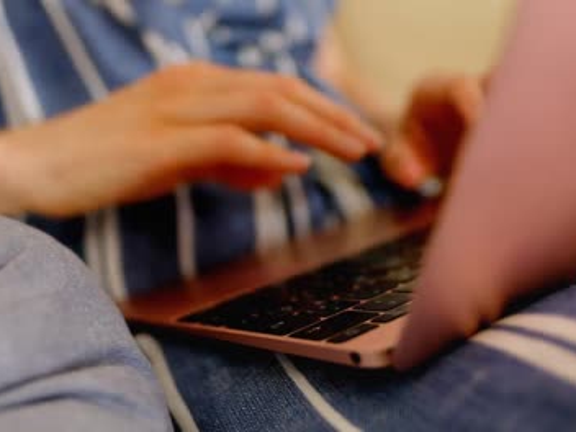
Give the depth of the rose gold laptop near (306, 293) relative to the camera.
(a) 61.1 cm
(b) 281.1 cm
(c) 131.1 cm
a
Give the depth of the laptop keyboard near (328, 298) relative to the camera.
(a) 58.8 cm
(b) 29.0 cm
a
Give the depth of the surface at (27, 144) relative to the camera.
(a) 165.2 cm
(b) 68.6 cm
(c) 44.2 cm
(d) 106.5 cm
b
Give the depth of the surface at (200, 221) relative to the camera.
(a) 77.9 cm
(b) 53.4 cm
a
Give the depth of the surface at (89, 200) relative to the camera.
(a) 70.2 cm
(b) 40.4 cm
a
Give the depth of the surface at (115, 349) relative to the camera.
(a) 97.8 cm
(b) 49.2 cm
b
